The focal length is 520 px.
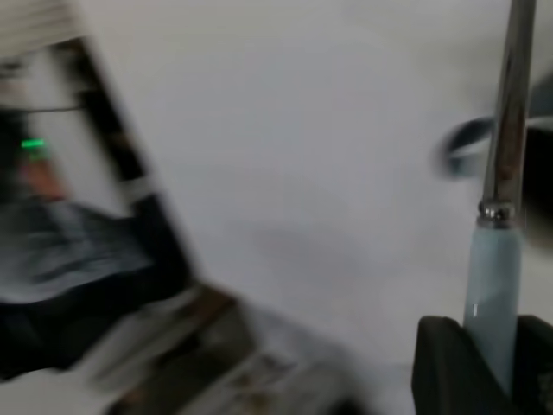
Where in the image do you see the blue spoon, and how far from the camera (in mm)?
(494, 268), 108 mm

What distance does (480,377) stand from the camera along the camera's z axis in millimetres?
94

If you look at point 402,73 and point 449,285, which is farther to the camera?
point 449,285

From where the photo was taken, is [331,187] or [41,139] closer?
[331,187]

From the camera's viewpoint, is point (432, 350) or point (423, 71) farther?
point (423, 71)

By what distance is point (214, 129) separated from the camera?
618 mm

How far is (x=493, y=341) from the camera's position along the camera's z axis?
0.108m

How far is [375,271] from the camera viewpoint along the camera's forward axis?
52.6 centimetres

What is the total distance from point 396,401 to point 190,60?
45.9cm

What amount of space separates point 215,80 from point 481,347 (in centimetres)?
49.8

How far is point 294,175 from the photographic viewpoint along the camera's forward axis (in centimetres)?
54.6

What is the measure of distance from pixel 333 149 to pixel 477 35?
6.91 inches

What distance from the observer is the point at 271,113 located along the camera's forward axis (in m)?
0.522

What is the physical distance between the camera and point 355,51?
0.406 metres

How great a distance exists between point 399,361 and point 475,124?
311 mm

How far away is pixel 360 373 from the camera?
0.657 metres

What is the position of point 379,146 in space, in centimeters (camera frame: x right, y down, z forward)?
(8.9, -5.4, 43.6)

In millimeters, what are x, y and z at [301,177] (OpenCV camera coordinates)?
(30, -36, 540)
